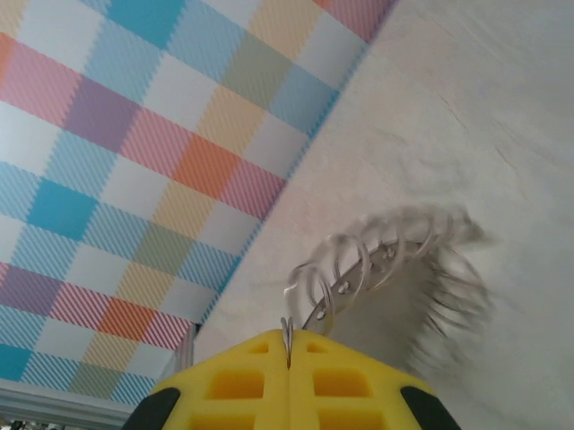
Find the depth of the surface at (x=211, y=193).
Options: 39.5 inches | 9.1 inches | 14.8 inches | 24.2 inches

24.2 inches

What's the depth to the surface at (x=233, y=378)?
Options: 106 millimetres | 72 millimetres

72 millimetres

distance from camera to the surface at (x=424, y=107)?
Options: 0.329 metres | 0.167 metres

0.329 metres

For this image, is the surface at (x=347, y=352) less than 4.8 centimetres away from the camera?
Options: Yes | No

No

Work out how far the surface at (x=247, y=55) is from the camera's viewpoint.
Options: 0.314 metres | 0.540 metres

0.540 metres

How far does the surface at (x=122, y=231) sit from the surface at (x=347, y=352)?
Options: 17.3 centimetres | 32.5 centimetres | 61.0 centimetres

61.0 centimetres

